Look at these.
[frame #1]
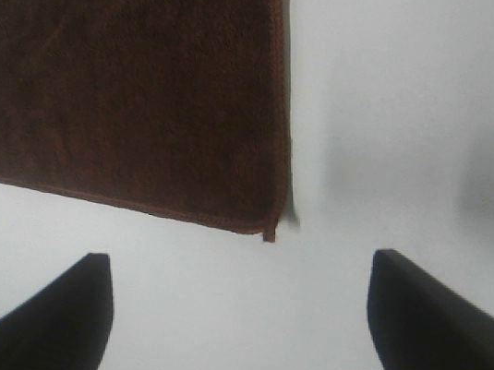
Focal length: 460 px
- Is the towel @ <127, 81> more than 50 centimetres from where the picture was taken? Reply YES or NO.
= NO
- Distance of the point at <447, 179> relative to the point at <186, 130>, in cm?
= 11.3
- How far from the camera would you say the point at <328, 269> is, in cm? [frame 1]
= 18.4
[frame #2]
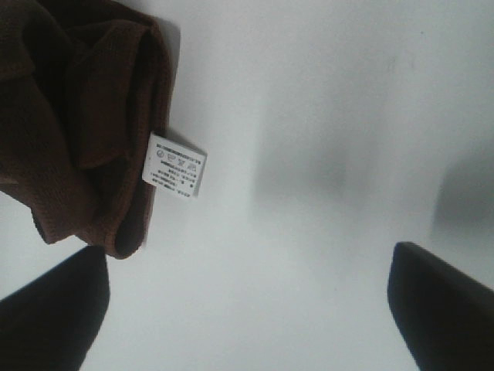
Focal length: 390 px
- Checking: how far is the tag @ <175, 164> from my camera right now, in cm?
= 18.8
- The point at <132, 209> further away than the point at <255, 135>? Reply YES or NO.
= YES
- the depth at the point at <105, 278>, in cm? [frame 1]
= 11.4
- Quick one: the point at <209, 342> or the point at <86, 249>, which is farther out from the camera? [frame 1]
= point at <86, 249>
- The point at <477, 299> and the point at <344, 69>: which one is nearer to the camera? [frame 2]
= point at <477, 299>
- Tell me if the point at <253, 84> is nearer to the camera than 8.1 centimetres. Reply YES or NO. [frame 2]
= NO
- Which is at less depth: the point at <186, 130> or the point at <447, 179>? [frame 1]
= point at <447, 179>
